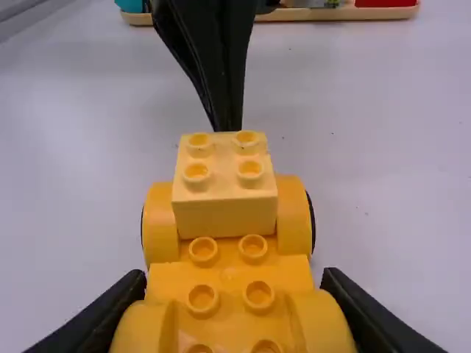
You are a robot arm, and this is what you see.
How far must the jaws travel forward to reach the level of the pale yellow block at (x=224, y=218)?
0.6 cm
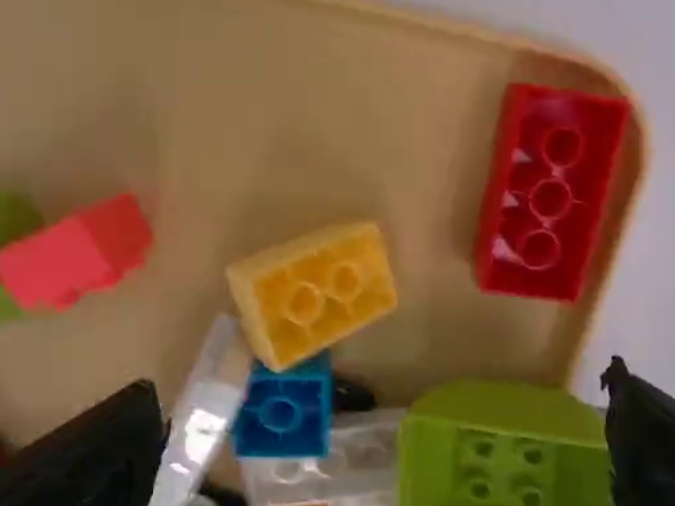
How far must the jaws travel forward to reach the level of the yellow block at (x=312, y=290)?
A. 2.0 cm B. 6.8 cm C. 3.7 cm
B
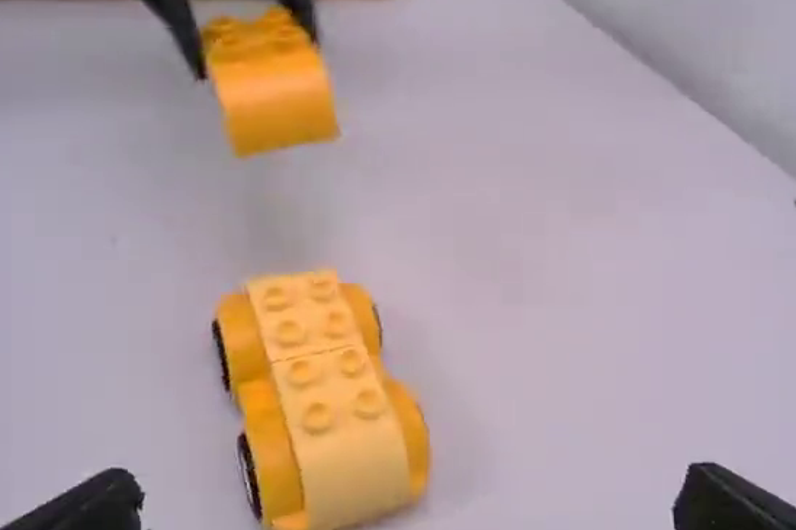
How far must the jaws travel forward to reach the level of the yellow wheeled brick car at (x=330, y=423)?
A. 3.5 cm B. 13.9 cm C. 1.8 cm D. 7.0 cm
D
